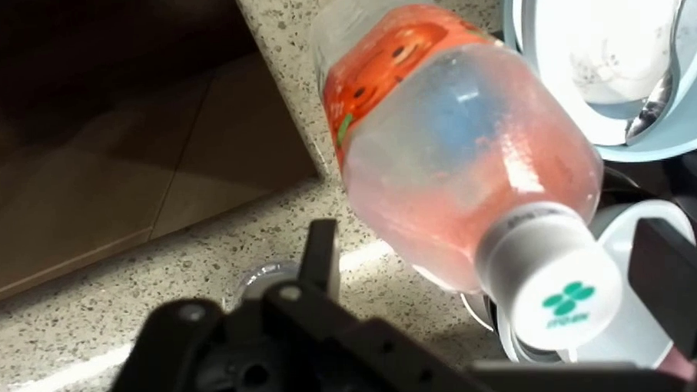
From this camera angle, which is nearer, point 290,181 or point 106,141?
point 290,181

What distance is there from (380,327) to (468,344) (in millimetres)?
475

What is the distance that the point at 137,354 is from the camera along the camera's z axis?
0.099 m

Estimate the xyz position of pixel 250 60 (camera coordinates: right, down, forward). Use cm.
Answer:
(-18.5, -26.0, 109.1)

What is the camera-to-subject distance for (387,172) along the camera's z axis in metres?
0.175

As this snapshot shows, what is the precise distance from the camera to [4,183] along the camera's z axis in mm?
981

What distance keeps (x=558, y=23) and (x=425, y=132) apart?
0.577 ft

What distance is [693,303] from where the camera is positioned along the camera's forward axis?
0.127 meters

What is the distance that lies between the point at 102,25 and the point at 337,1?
0.969 metres

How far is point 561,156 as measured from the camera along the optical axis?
0.164m

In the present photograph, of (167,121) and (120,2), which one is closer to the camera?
(167,121)

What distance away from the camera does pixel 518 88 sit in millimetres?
167

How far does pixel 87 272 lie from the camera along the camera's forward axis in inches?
18.73

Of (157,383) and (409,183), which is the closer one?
(157,383)

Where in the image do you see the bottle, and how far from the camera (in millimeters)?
(466,142), 161 millimeters

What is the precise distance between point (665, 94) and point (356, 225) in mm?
248

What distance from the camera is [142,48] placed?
1206mm

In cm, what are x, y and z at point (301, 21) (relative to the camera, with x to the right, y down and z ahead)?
(-3.2, -12.1, 39.4)
